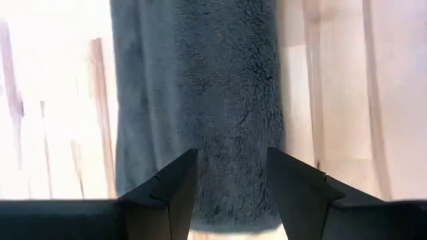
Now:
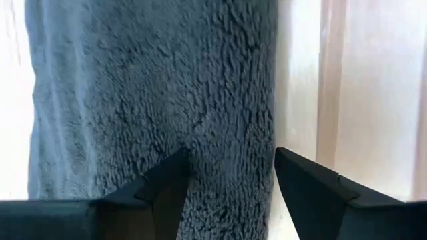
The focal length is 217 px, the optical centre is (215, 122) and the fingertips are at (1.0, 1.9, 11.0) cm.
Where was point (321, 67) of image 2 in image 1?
[310, 88]
